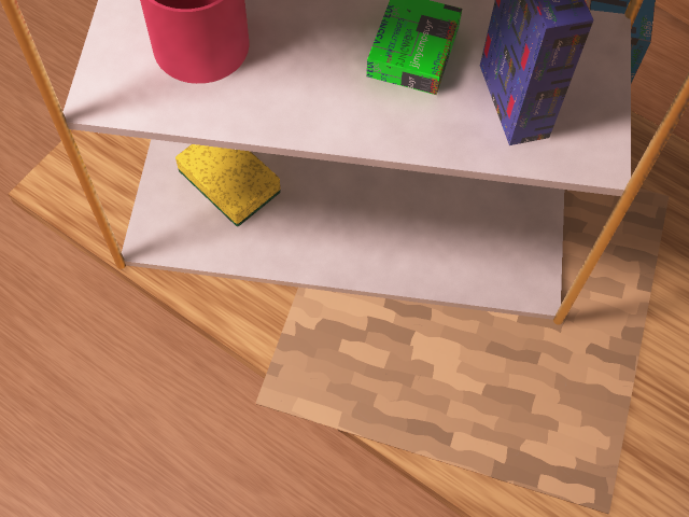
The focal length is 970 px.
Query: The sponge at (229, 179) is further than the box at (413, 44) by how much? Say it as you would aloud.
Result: twenty-five centimetres
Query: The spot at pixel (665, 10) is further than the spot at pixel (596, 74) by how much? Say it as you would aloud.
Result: one hundred eighteen centimetres
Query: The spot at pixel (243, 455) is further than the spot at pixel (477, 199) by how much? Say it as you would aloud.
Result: forty-nine centimetres
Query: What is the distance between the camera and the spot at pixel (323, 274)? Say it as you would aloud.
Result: one hundred eleven centimetres
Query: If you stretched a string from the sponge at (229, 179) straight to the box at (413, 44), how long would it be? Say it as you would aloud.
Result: thirty-four centimetres
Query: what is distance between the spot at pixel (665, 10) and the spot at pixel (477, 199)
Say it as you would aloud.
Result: one hundred sixteen centimetres
